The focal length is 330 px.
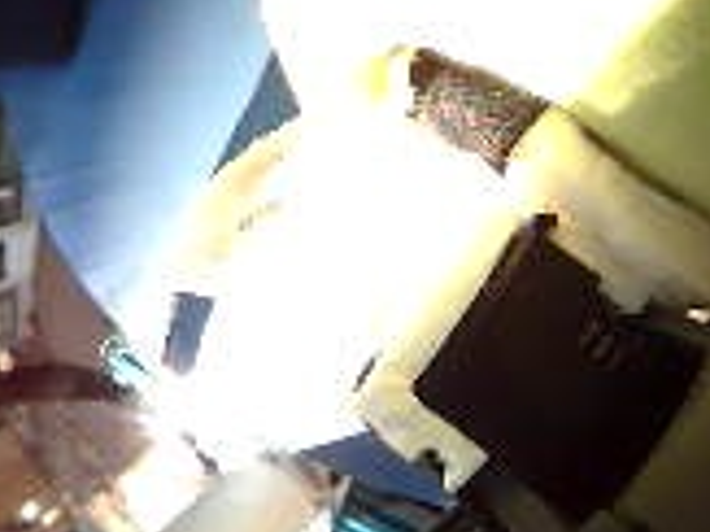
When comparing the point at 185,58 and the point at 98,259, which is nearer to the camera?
the point at 185,58

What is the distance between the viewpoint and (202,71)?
0.464ft

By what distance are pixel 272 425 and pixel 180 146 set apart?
17.8 centimetres

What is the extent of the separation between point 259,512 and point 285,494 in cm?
2.6

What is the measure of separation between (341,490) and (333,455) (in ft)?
0.297

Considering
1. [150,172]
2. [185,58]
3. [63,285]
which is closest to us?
[185,58]

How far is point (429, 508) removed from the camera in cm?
21.6

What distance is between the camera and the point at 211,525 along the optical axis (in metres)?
0.185

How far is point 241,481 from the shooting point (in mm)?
224

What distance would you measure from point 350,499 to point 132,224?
0.943 ft

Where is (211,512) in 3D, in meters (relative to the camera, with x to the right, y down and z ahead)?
(-0.103, 0.187, 0.196)

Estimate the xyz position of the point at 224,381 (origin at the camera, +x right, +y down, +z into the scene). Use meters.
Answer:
(-0.086, 0.077, 0.202)

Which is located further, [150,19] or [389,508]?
[389,508]

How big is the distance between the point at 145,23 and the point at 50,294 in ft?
10.553

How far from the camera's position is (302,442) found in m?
0.190

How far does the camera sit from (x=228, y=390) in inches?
7.96

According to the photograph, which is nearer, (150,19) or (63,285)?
(150,19)

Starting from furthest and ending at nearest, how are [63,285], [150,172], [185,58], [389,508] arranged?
[63,285], [389,508], [150,172], [185,58]

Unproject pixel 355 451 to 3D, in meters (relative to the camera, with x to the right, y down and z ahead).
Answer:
(0.003, 0.104, 0.172)

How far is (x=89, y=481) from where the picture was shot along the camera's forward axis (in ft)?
10.881

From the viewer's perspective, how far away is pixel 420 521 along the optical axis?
222 millimetres

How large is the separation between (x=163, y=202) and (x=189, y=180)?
30 mm

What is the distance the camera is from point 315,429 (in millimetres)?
179
